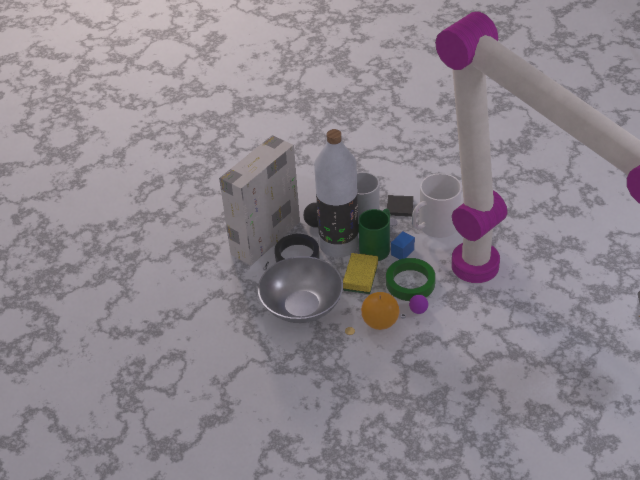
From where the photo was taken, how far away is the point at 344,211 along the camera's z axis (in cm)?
218.2

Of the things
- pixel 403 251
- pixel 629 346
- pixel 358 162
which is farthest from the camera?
pixel 358 162

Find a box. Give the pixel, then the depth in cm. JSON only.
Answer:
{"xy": [260, 199], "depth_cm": 218.7}

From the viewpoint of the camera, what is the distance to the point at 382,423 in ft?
6.410

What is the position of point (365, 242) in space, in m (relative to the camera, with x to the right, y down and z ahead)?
(0.098, 0.005, 2.229)

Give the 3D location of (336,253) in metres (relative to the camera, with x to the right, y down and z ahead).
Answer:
(0.036, 0.030, 2.266)

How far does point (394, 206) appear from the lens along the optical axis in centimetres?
237.0

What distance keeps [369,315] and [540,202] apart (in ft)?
1.817

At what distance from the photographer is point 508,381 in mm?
2011

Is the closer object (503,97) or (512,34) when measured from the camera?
(503,97)

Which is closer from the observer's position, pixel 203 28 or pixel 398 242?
pixel 398 242

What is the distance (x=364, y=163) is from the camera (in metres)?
2.499

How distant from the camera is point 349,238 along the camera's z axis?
2.244 meters

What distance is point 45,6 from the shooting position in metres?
3.083

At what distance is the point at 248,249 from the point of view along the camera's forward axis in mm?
2233

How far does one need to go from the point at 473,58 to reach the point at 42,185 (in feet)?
3.793

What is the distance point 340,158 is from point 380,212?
19.6cm

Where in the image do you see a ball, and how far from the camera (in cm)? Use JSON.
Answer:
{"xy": [418, 304], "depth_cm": 211.8}

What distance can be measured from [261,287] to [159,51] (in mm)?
1013
